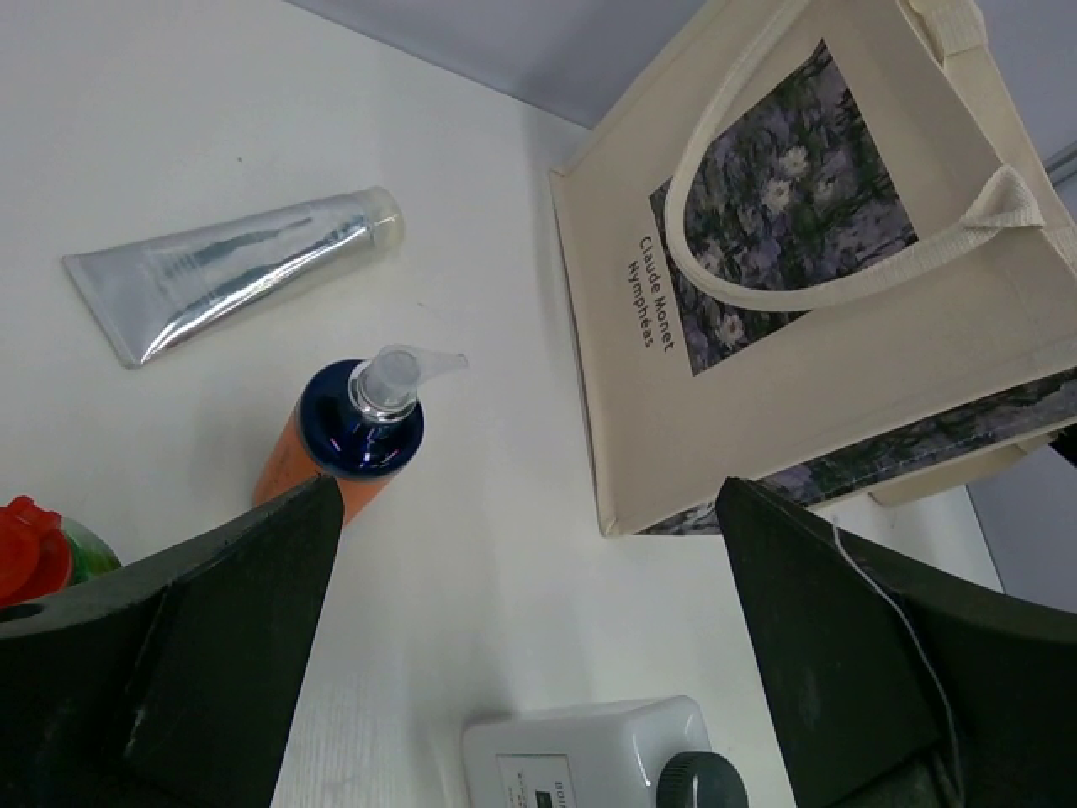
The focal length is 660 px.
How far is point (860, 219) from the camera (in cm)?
38.3
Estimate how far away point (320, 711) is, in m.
0.348
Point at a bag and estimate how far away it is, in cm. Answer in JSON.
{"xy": [820, 243], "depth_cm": 40.5}
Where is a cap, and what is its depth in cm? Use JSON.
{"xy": [697, 778], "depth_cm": 24.5}
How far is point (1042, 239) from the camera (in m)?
0.304
